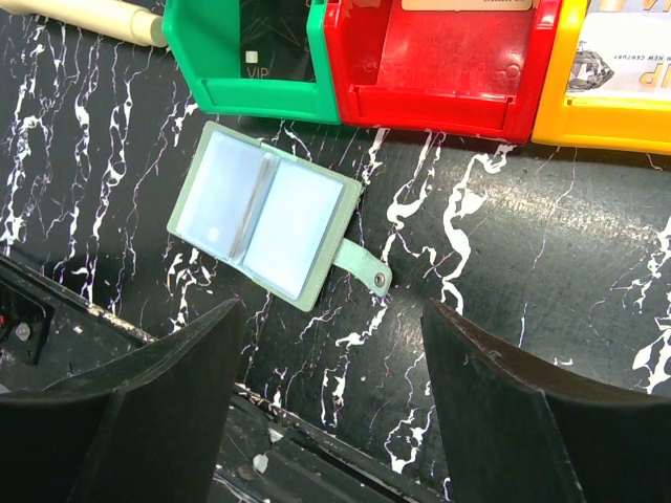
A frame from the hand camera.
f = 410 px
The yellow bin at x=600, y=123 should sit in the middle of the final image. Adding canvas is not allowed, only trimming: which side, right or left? left
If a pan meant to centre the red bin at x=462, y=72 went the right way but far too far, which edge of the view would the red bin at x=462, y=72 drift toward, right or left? left
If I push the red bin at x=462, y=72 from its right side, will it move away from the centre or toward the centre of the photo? toward the centre
